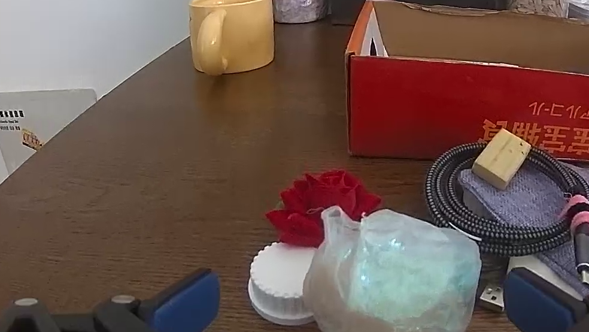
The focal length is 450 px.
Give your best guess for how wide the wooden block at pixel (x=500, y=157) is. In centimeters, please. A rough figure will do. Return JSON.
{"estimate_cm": 2}
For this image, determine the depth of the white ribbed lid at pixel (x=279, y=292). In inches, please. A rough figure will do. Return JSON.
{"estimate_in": 7}
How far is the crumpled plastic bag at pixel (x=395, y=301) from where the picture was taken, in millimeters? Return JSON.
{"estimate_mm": 131}
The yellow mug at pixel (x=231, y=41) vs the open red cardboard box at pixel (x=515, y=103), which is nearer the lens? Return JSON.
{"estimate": "open red cardboard box"}
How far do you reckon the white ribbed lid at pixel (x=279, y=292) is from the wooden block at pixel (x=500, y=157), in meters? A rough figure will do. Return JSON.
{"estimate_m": 0.14}
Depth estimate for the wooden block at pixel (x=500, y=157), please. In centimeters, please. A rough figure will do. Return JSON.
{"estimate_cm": 24}
